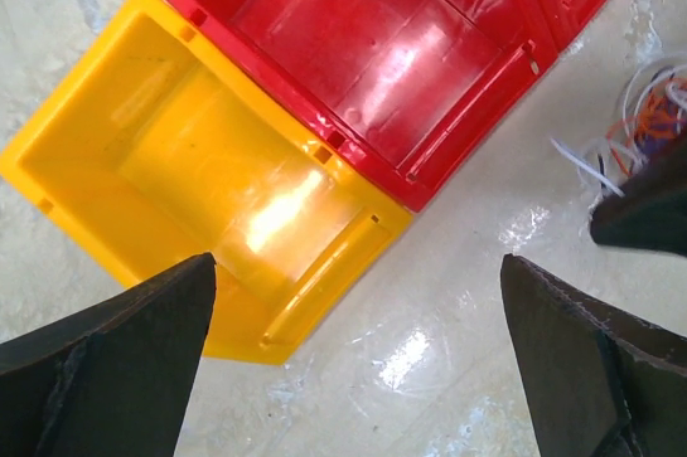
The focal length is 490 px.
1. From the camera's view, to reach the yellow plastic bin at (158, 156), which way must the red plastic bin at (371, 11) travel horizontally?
Left.
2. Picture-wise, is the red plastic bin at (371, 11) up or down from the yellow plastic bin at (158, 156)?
Up.
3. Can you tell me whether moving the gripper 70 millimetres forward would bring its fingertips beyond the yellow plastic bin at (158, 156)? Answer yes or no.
No.
